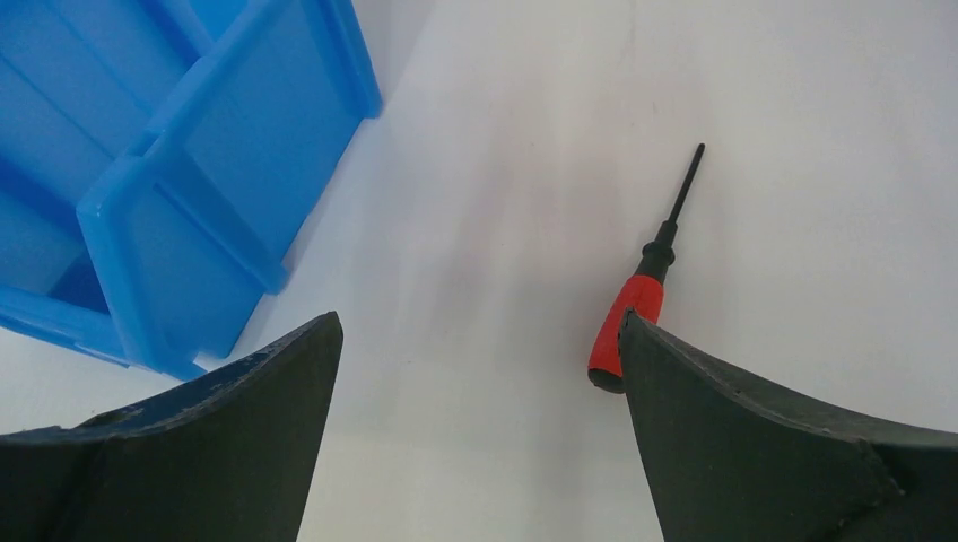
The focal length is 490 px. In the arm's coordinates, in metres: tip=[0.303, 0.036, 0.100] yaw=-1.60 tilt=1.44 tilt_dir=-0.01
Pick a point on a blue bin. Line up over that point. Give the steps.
Blue bin: pixel (184, 106)
Where the gripper would land: (499, 406)
Offset right in the image: about -0.111 m
Offset up in the image: about 0.085 m
Image right, in the arm's axes = (cos(yaw), sin(yaw)) = (cos(-1.60), sin(-1.60)) = (-0.029, -1.000)
Image up, in the arm's axes = (-sin(yaw), cos(yaw)) = (1.000, -0.029)
Move = offset right * image right + offset up * image up = -0.111 * (-0.029, -1.000) + 0.085 * (1.000, -0.029) = (0.088, 0.109) m
New position = tip + move = (0.303, 0.036) + (0.088, 0.109) = (0.391, 0.145) m
Length of the move = sqrt(0.088^2 + 0.109^2) = 0.140 m
Lined up before moving (within 0.02 m)? 0.140 >= 0.02, so no
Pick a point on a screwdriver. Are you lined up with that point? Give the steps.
Screwdriver: pixel (643, 290)
Where the gripper would land: (499, 406)
Offset right in the image: about 0.070 m
Offset up in the image: about 0.047 m
Image right, in the arm's axes = (cos(yaw), sin(yaw)) = (cos(-1.60), sin(-1.60)) = (-0.029, -1.000)
Image up, in the arm's axes = (-sin(yaw), cos(yaw)) = (1.000, -0.029)
Move = offset right * image right + offset up * image up = 0.070 * (-0.029, -1.000) + 0.047 * (1.000, -0.029) = (0.045, -0.071) m
New position = tip + move = (0.303, 0.036) + (0.045, -0.071) = (0.348, -0.035) m
Length of the move = sqrt(0.045^2 + (-0.071)^2) = 0.084 m
Lined up (within 0.02 m)? 0.084 >= 0.02, so no
